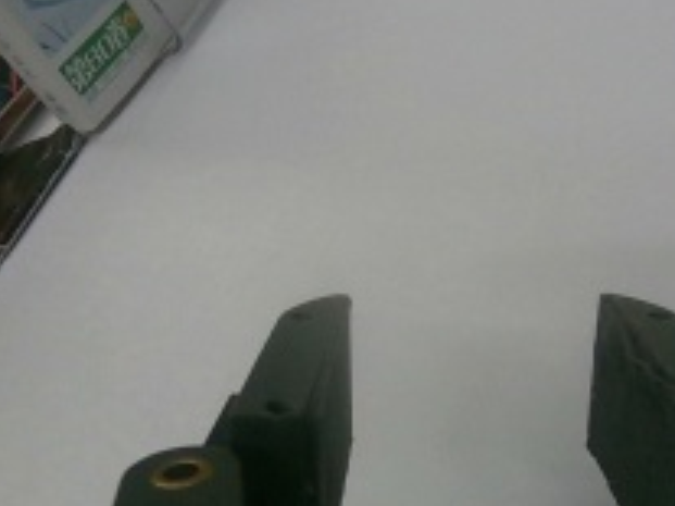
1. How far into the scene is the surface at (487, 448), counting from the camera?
approx. 136mm
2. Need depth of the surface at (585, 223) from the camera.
approx. 161mm
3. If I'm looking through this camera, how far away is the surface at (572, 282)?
approx. 152mm
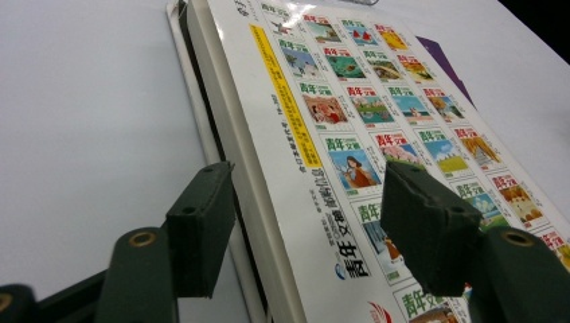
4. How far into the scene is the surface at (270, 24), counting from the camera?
approx. 191mm
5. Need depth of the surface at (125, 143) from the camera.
approx. 144mm
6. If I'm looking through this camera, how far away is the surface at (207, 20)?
approx. 173mm
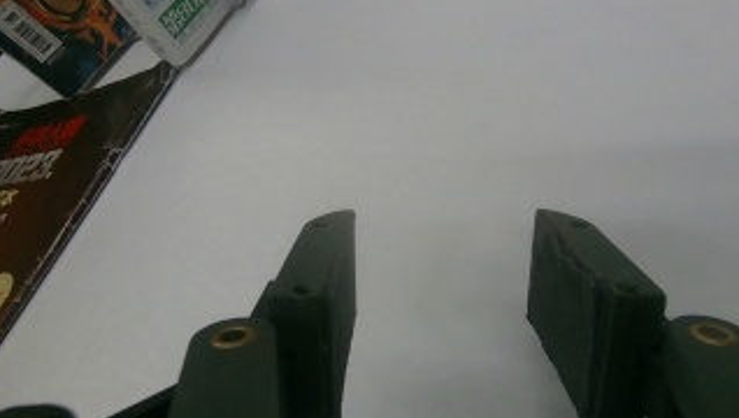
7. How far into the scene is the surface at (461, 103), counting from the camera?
approx. 177mm
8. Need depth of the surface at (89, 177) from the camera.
approx. 274mm
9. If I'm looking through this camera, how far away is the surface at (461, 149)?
approx. 164mm
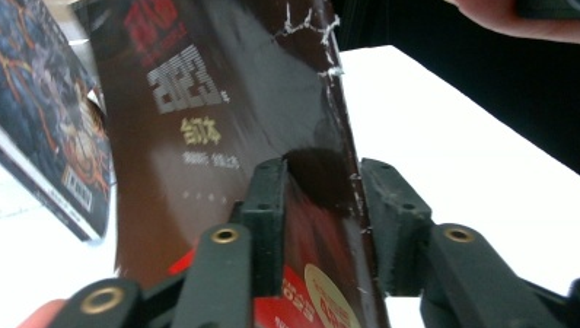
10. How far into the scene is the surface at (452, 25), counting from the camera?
approx. 1146mm
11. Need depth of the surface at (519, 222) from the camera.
approx. 326mm
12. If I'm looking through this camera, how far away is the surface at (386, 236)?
approx. 79mm
